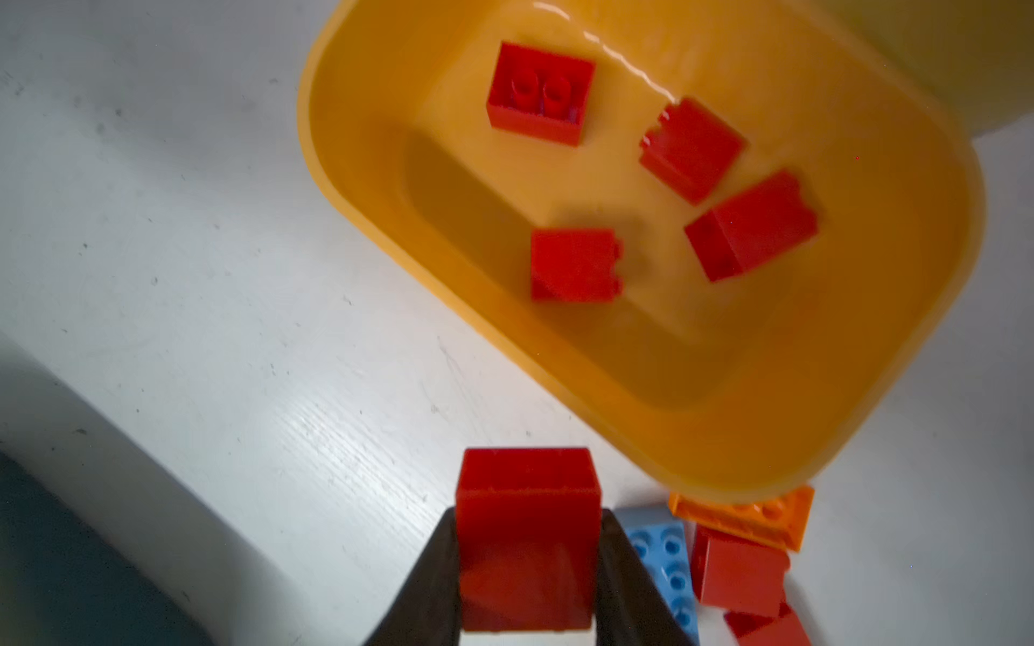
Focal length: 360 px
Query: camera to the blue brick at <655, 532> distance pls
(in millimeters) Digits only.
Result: 177
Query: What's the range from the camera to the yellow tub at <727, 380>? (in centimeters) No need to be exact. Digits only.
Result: 19
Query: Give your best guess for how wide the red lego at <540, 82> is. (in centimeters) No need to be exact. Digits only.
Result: 5
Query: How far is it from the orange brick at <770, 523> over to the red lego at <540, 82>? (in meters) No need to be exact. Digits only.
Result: 0.24
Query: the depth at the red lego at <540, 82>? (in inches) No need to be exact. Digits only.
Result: 7
